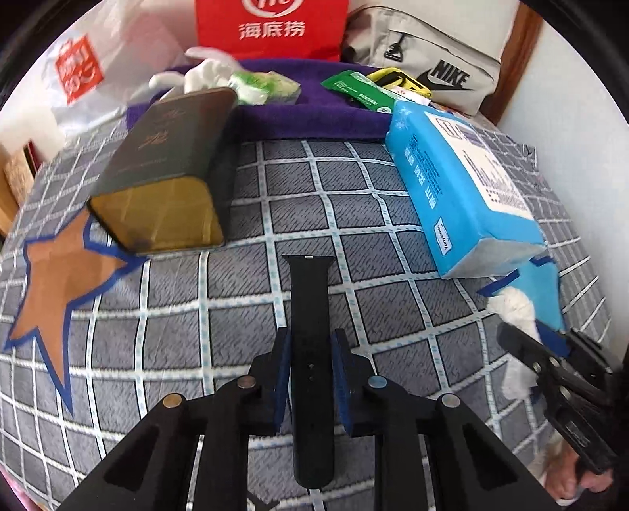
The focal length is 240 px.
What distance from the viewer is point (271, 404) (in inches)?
2.68

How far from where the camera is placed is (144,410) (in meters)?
0.09

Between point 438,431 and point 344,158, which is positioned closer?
point 438,431

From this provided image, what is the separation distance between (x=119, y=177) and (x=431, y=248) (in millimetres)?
205

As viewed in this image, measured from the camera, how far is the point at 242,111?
0.18 meters

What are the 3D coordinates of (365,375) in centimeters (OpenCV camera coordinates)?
(2.0, 4.5, 8.3)

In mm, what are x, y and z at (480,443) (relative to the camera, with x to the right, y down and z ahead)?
(50, 53, 42)

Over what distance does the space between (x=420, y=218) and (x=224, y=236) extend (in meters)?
0.14

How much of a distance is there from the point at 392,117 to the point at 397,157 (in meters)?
0.04

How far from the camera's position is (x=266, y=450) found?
0.298 feet

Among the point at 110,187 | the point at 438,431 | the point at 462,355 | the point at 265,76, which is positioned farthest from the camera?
the point at 265,76

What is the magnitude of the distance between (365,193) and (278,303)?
11.3 centimetres

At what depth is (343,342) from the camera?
10.6 cm

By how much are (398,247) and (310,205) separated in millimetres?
70

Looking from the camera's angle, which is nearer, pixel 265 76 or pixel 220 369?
pixel 220 369

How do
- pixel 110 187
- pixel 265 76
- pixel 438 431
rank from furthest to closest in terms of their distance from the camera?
pixel 265 76
pixel 110 187
pixel 438 431

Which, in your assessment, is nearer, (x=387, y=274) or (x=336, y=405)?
(x=336, y=405)

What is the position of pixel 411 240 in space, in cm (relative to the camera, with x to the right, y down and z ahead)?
(7.1, -1.2, 17.0)

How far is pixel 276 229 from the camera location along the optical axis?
159 mm

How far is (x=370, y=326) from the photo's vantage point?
5.24 inches

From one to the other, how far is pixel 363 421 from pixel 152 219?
13.9 centimetres

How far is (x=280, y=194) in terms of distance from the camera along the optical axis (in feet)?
0.58

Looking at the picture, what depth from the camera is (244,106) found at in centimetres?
17.8
